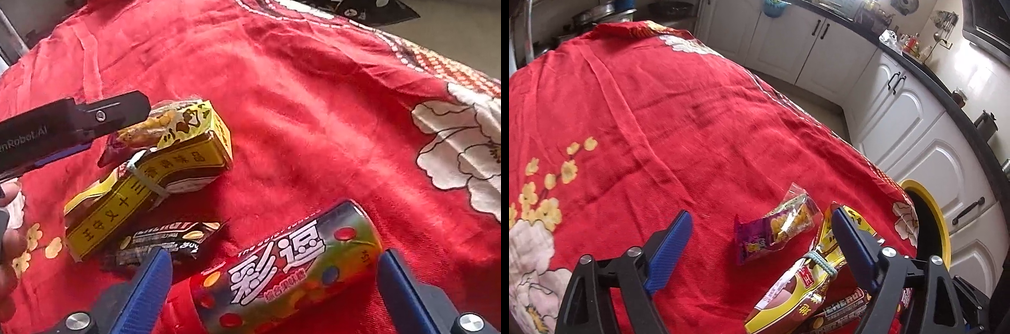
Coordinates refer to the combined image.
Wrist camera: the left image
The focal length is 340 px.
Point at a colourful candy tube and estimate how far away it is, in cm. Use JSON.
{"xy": [283, 278], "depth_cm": 11.9}
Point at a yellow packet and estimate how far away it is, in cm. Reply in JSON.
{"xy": [162, 174], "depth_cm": 17.7}
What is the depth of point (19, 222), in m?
0.228
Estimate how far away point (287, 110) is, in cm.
20.8
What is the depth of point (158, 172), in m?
0.175
